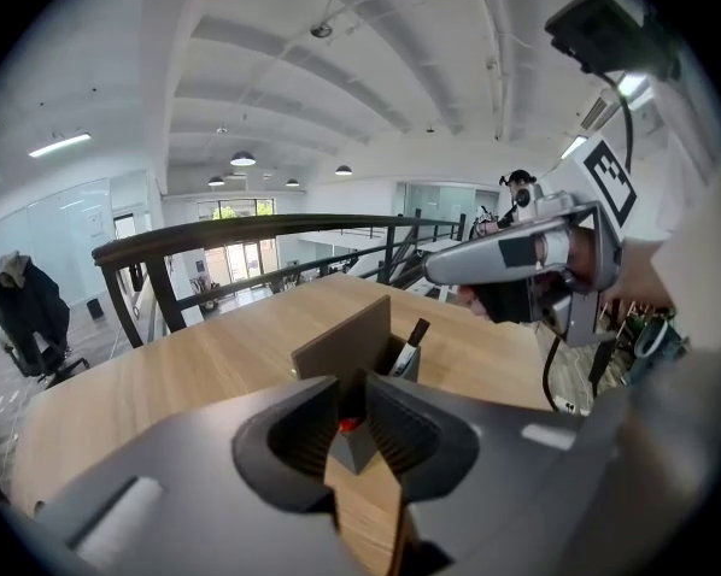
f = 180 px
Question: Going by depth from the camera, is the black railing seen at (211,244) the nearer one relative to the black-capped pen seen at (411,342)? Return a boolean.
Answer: False

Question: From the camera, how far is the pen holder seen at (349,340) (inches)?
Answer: Approximately 7.3in.

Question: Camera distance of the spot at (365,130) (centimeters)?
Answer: Roughly 438.2cm.

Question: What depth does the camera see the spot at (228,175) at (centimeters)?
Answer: I'd say 452.0cm.

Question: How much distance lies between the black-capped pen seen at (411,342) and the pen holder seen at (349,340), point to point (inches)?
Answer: Looks like 3.3in.

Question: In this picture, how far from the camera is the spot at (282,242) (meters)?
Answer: Depth: 6.909m.

